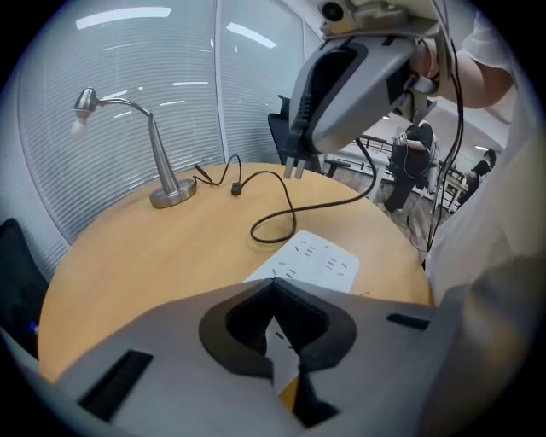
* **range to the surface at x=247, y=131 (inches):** 33.3
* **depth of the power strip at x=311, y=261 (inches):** 5.4
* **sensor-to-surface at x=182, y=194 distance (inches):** 12.5
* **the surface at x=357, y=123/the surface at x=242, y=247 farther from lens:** surface at x=242, y=247
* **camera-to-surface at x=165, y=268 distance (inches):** 5.8
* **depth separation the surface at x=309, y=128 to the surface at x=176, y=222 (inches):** 6.6
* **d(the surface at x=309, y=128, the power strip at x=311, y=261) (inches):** 5.0
